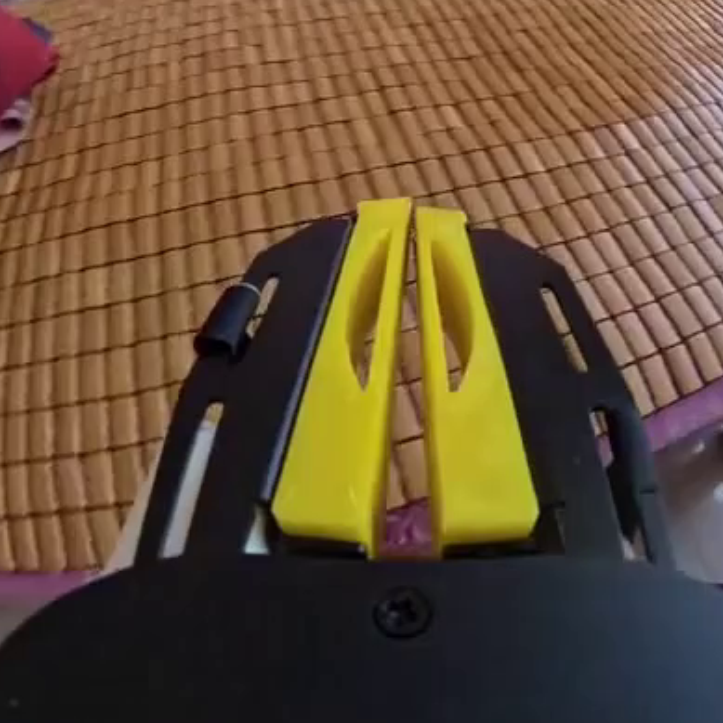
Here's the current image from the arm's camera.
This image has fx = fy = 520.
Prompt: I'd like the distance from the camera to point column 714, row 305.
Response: The distance between the lens and point column 714, row 305 is 36.4 centimeters.

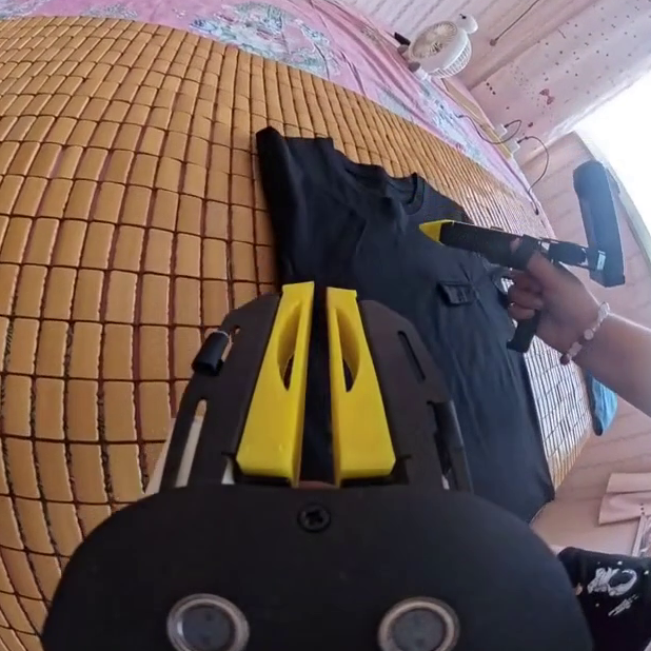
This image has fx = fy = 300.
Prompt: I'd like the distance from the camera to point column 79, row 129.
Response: The distance between the lens and point column 79, row 129 is 17.7 centimeters.

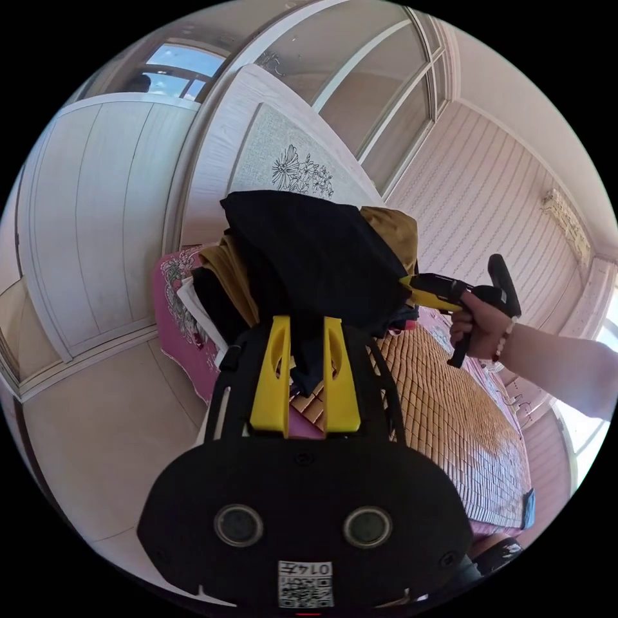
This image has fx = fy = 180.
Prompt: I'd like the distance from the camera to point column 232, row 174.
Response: The distance between the lens and point column 232, row 174 is 31.2 centimeters.

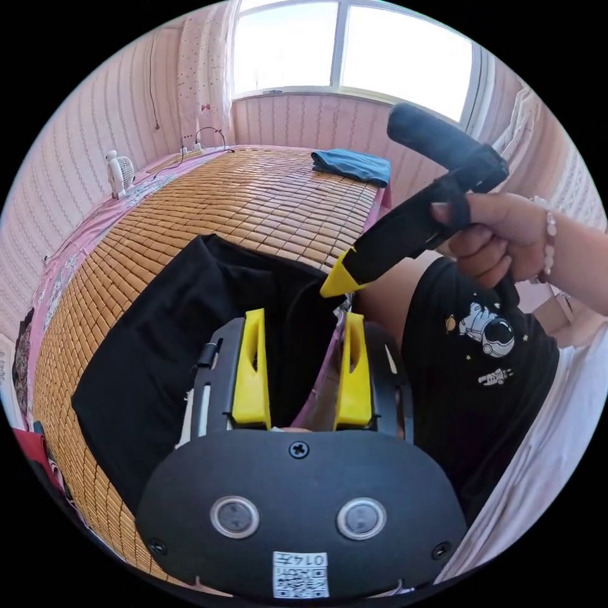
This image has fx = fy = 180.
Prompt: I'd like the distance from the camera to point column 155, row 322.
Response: The distance between the lens and point column 155, row 322 is 21.2 centimeters.

